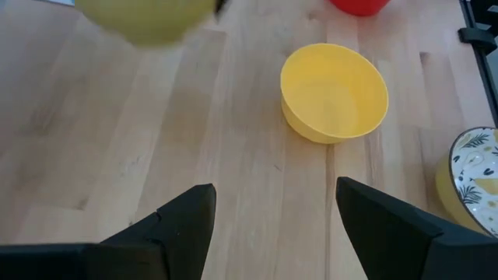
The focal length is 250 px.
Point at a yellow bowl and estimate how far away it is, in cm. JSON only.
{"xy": [332, 85], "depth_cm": 31.2}
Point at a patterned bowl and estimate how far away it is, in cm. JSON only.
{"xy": [468, 167], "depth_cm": 28.3}
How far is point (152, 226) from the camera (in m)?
0.066
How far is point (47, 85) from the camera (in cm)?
27.6
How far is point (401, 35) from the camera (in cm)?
37.5
